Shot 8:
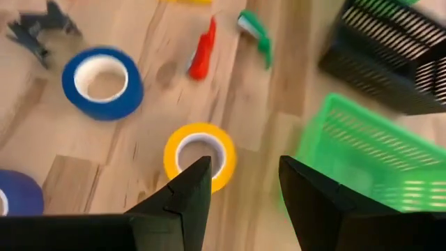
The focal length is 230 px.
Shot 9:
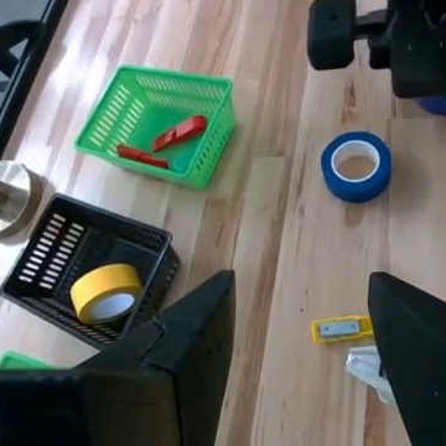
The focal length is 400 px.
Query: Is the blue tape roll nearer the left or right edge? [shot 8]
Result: left
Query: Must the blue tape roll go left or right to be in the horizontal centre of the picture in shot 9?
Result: left
